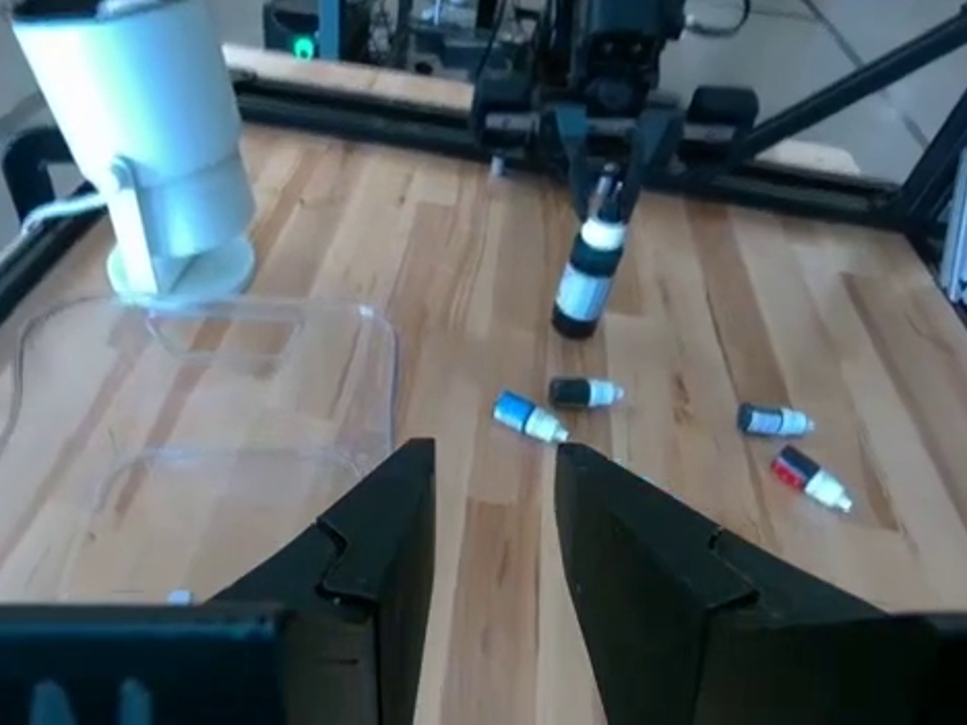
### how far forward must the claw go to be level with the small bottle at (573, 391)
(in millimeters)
310 mm

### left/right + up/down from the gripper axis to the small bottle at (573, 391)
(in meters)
right: 0.071 m, down: 0.115 m

